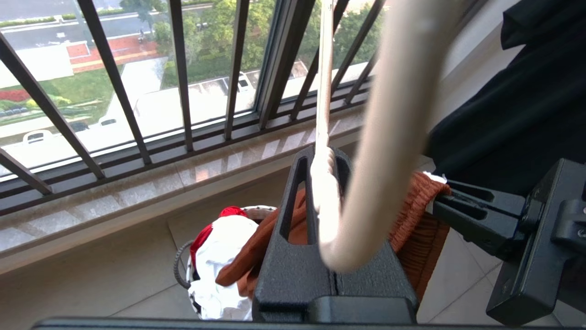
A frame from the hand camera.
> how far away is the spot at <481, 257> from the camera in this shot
146 centimeters
